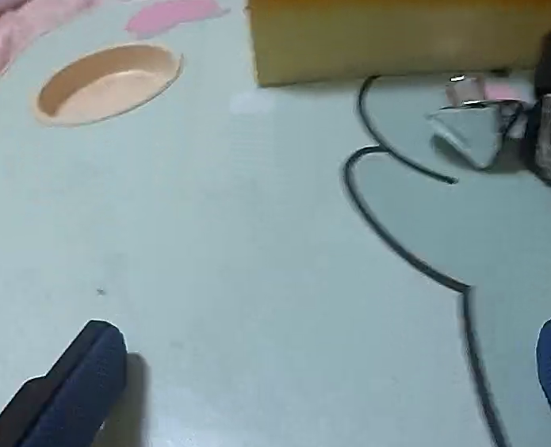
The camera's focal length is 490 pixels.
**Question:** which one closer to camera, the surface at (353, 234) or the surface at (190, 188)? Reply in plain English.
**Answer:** the surface at (353, 234)

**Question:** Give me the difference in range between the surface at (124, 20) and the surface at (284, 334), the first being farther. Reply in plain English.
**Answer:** Something like 16.3 cm.

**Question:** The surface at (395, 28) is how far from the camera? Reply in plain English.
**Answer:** Depth: 18.6 cm.

